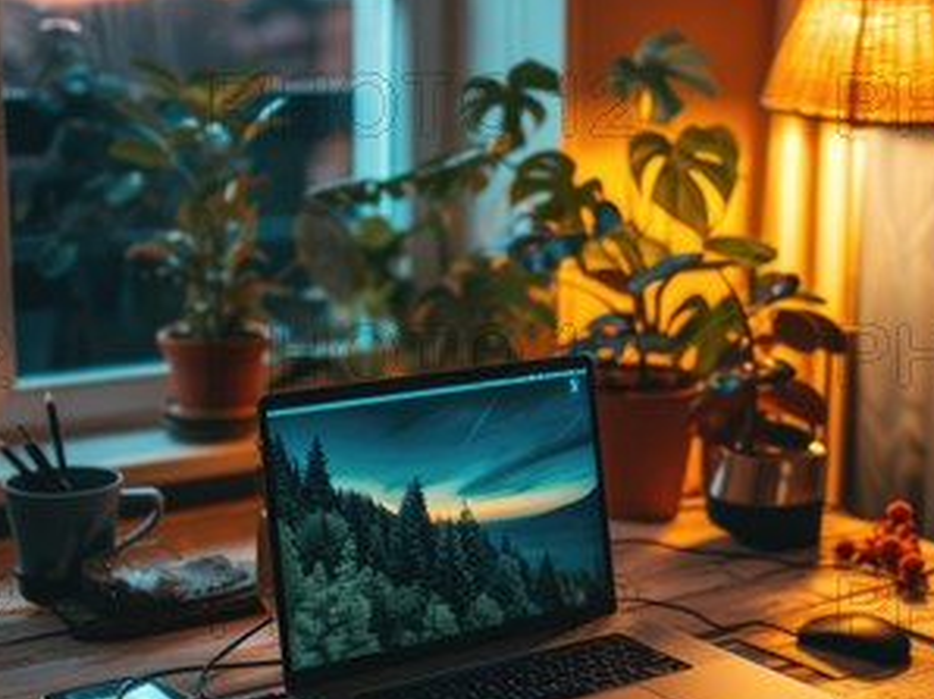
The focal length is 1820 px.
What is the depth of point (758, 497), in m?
2.129
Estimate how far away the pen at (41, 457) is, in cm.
196.8
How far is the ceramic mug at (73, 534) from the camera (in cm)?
190.3
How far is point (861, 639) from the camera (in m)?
1.780
